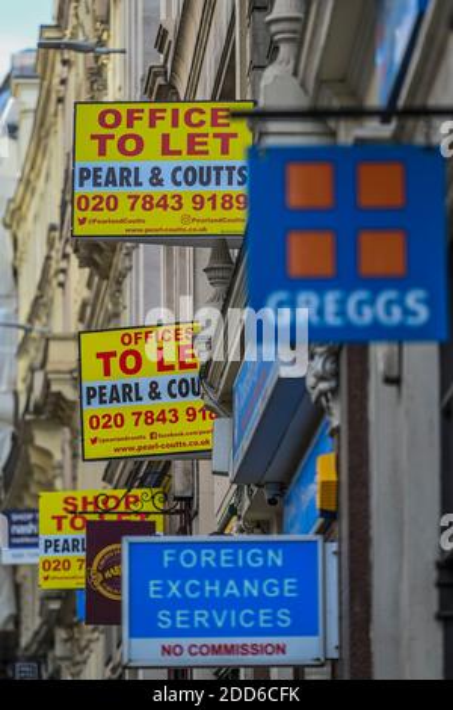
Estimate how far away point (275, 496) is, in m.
19.266
